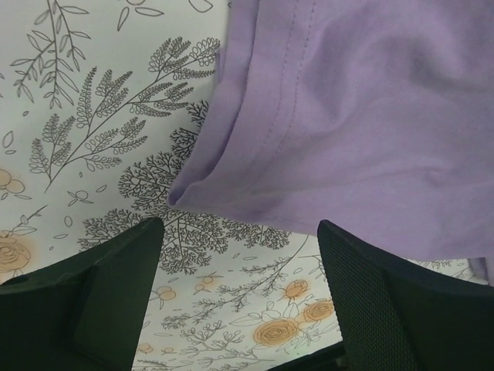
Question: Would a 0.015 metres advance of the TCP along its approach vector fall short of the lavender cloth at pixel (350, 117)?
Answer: Yep

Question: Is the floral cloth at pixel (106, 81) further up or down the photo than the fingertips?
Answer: In the photo, the floral cloth at pixel (106, 81) appears further up.

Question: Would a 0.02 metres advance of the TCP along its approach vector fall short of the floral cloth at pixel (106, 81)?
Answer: Yep

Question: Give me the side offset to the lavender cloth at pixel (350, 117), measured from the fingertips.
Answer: Roughly 5 centimetres right for the lavender cloth at pixel (350, 117).

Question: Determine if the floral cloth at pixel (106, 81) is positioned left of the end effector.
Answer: Yep

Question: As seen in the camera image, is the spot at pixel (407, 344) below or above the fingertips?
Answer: In the camera image, the spot at pixel (407, 344) is below the fingertips.

